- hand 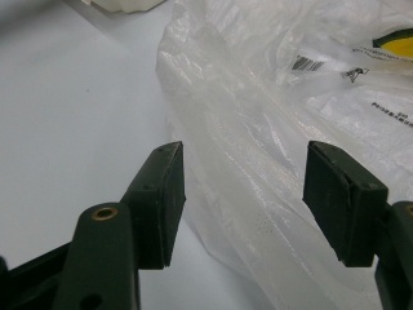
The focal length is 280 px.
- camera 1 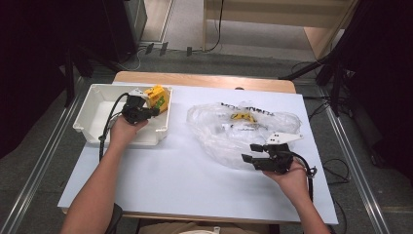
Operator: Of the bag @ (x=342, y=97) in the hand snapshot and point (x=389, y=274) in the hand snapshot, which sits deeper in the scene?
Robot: The bag @ (x=342, y=97) in the hand snapshot.
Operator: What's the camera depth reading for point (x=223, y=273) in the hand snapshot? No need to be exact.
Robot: Around 0.15m.
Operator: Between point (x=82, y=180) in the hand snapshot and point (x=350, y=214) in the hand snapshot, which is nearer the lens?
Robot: Point (x=350, y=214) in the hand snapshot.
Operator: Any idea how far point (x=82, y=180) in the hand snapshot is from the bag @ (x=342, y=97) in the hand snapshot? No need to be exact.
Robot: Around 0.20m.
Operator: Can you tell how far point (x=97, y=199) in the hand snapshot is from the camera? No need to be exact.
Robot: Around 0.20m.
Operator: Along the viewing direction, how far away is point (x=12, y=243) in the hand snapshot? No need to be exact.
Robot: Around 0.19m.
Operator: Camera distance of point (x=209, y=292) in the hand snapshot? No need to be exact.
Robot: Around 0.15m.
